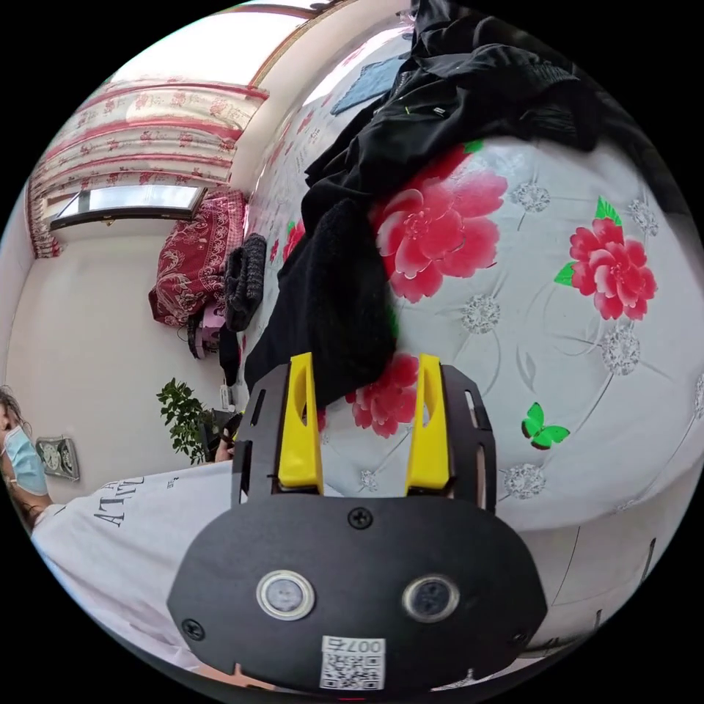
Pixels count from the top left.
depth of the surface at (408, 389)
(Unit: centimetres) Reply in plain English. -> In this image, the depth of the surface at (408, 389) is roughly 24.3 cm.
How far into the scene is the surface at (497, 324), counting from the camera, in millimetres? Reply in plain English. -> From the lens, the surface at (497, 324) is about 163 mm away.
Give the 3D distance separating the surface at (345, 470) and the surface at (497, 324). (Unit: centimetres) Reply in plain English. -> The real-world distance between the surface at (345, 470) and the surface at (497, 324) is approximately 32.5 cm.
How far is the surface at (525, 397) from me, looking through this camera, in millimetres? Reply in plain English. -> From where the picture was taken, the surface at (525, 397) is about 141 mm away.
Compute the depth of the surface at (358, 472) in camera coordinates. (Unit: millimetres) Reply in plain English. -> Measured from the camera, the surface at (358, 472) is 310 mm away.
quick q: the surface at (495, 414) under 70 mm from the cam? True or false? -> False
